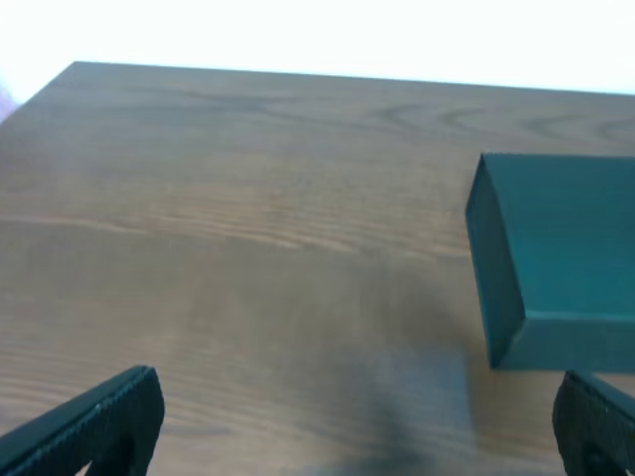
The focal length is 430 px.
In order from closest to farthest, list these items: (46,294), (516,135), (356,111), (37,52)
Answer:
1. (46,294)
2. (516,135)
3. (356,111)
4. (37,52)

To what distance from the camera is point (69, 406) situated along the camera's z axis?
0.251ft

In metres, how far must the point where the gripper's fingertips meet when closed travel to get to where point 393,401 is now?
0.256

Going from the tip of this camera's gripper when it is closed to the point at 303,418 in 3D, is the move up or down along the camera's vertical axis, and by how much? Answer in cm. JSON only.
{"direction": "down", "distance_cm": 10.3}

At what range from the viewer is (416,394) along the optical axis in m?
0.331

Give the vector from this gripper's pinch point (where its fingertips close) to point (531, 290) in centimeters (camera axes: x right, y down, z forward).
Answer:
(13.7, 0.2, 18.5)

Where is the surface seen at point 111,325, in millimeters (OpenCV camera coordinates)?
(-180, 78, 394)

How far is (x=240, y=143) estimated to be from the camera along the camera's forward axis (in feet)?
1.852

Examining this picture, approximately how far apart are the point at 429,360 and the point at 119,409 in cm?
30.2

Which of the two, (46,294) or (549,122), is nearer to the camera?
(46,294)

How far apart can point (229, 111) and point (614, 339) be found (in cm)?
53.2

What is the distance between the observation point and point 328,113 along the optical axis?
60.1 cm

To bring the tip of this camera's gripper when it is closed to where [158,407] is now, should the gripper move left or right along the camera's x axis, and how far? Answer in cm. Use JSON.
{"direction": "left", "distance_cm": 4.4}

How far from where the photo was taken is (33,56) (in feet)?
2.530

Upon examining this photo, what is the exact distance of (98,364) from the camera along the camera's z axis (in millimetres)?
371

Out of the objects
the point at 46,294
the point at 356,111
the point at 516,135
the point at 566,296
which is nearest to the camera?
the point at 566,296

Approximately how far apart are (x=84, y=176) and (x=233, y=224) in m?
0.212

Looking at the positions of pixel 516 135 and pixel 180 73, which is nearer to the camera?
pixel 516 135

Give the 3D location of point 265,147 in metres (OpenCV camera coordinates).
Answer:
(-0.065, -0.115, 0.555)

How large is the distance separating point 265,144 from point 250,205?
0.112 metres

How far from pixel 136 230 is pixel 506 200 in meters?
0.369

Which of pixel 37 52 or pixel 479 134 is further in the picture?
pixel 37 52

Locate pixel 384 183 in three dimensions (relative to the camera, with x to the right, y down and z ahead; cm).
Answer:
(7.8, -6.4, 49.6)

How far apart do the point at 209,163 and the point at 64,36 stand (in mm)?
415

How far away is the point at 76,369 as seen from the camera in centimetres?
36.9

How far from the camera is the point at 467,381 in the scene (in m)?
0.333

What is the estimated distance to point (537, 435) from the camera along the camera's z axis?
0.989 feet
